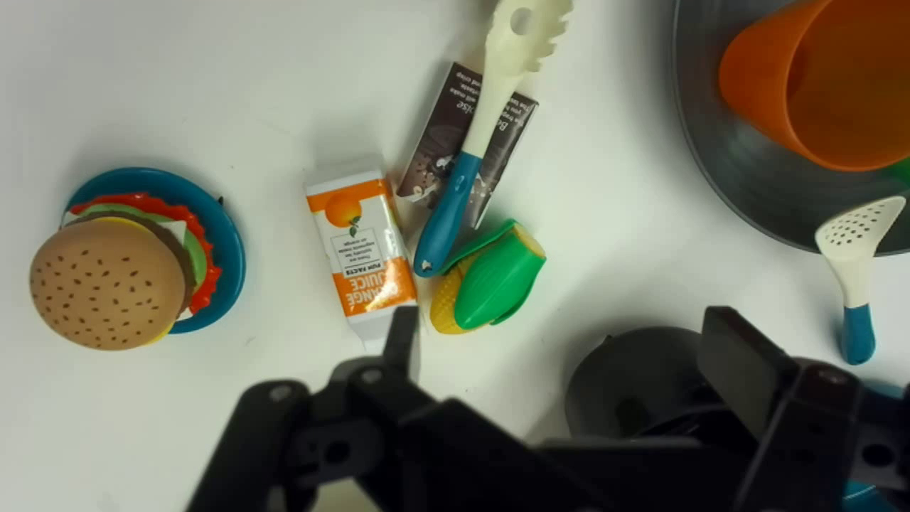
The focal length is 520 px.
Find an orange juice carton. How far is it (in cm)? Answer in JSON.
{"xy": [352, 205], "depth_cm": 24.7}
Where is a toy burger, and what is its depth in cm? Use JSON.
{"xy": [137, 271], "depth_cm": 23.7}
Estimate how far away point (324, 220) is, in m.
0.249
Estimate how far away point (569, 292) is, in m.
0.327
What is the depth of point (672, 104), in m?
0.290
